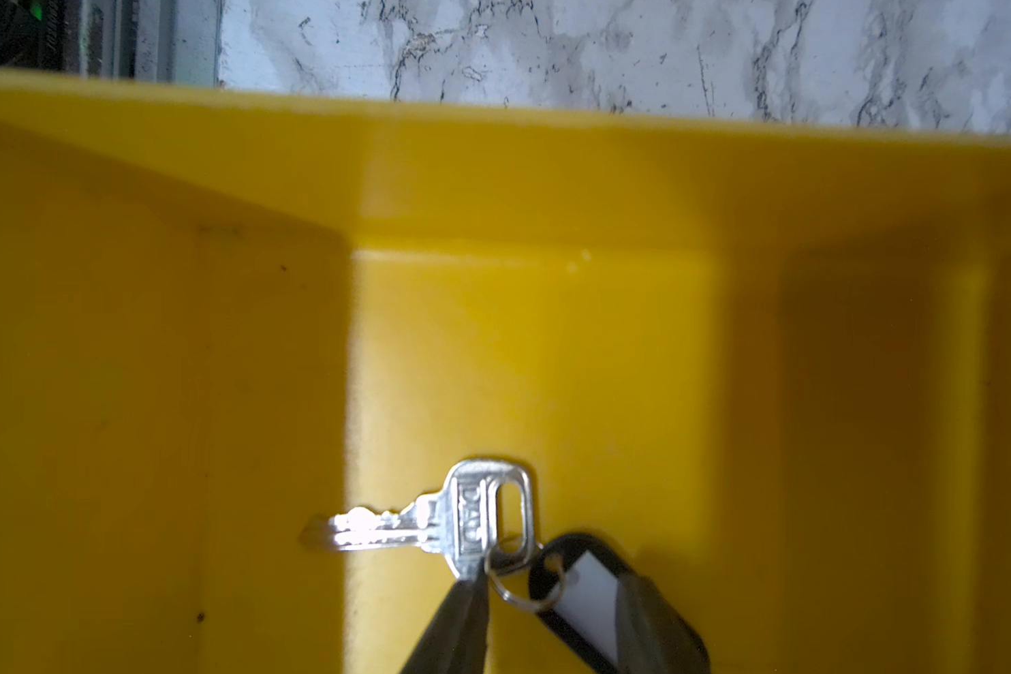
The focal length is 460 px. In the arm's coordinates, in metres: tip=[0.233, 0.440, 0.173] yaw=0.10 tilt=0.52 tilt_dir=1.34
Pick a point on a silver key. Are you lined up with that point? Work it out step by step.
Silver key: pixel (448, 523)
Spot straight below the gripper: (539, 598)
Error right in the picture ≈ -0.020 m
Error up in the picture ≈ 0.015 m
Picture right, in the arm's axes = (cos(yaw), sin(yaw)) = (cos(0.10), sin(0.10)) = (0.995, 0.100)
Picture up, in the arm's axes = (-sin(yaw), cos(yaw)) = (-0.100, 0.995)
Move = error right · picture right + error up · picture up = -0.020 · (0.995, 0.100) + 0.015 · (-0.100, 0.995) = (-0.021, 0.013) m
New position = tip + move = (0.233, 0.440) + (-0.021, 0.013) = (0.212, 0.453) m
Length of the move = √((-0.021)² + 0.013²) = 0.025 m
Lined up (within 0.02 m)? 0.025 ≥ 0.02, so no
